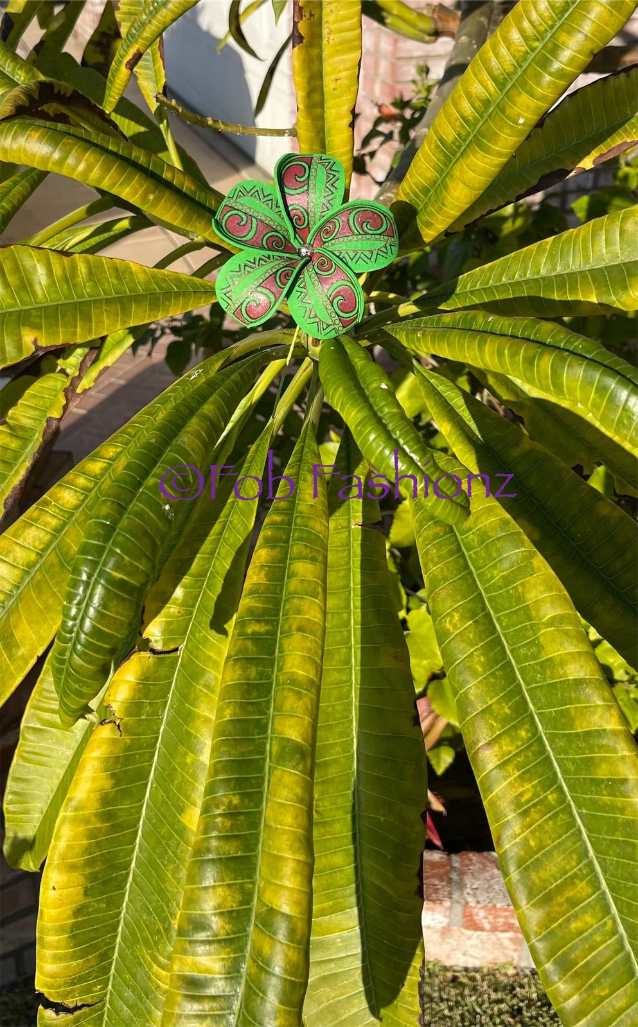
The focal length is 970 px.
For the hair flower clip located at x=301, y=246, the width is 110 mm.
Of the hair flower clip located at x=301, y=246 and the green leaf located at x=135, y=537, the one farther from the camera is the hair flower clip.
